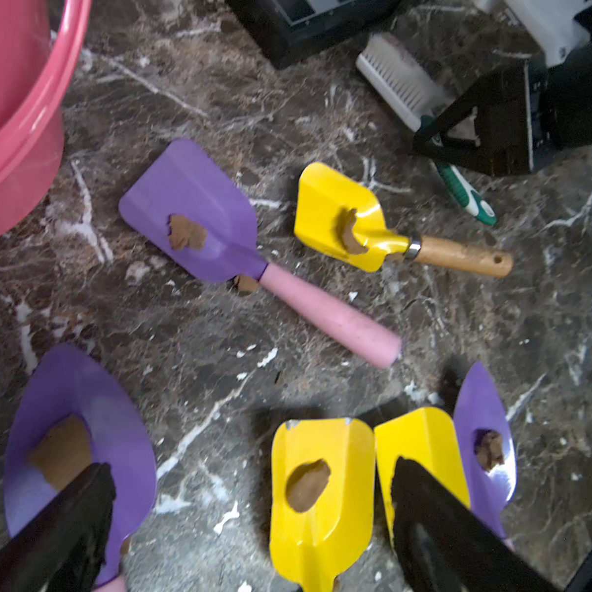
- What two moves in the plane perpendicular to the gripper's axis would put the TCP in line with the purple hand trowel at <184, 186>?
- Left 0.042 m / up 0.043 m.
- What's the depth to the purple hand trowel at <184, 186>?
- Around 0.226 m.
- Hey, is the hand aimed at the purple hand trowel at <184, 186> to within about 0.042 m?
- No.
